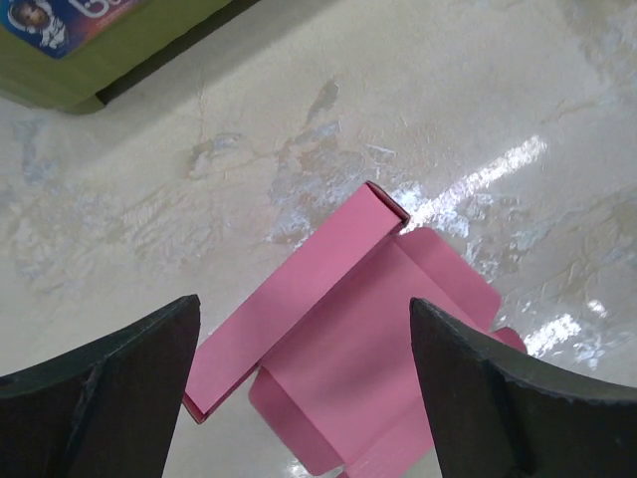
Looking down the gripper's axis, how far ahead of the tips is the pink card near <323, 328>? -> 4.3 cm
